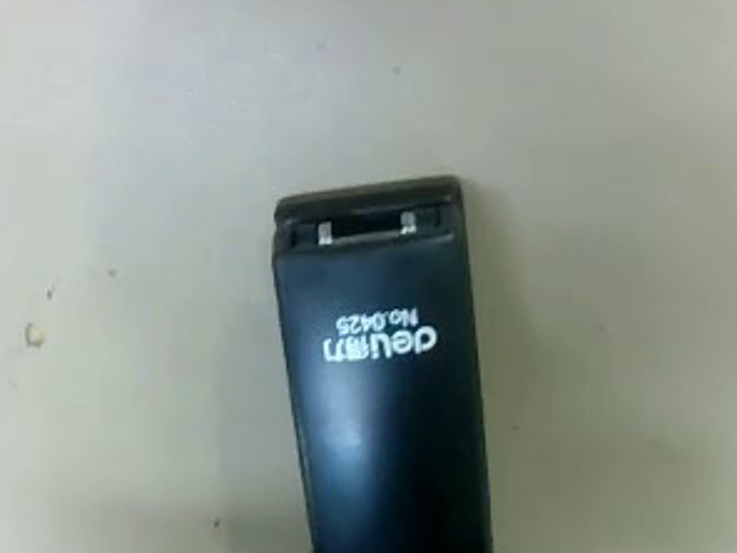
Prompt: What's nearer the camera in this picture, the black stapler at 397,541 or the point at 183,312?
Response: The black stapler at 397,541.

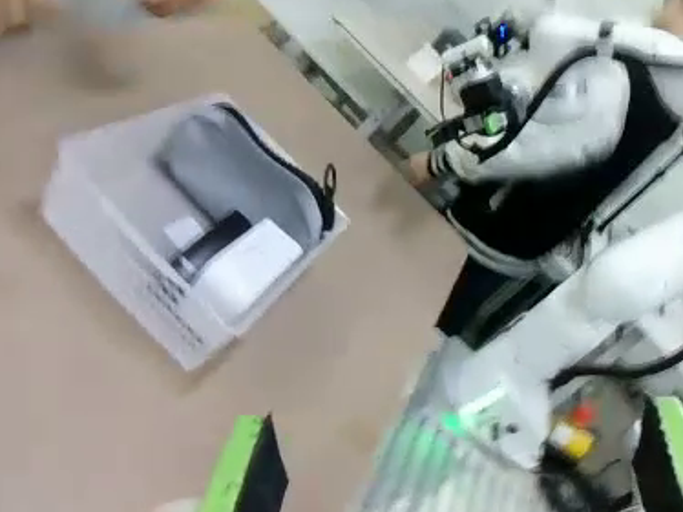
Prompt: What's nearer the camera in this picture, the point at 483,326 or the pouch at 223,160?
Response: The pouch at 223,160.

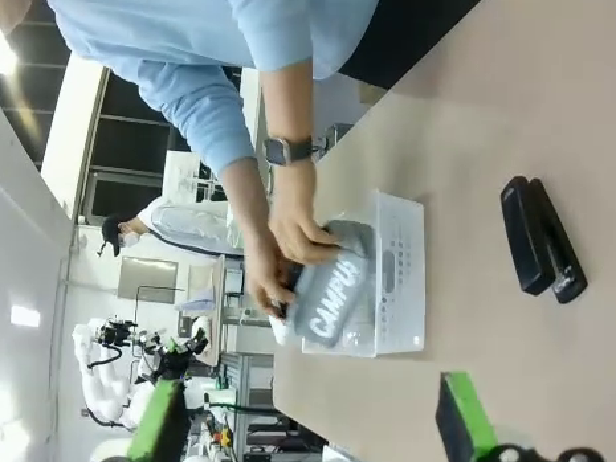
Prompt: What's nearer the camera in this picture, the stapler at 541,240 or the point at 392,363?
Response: The stapler at 541,240.

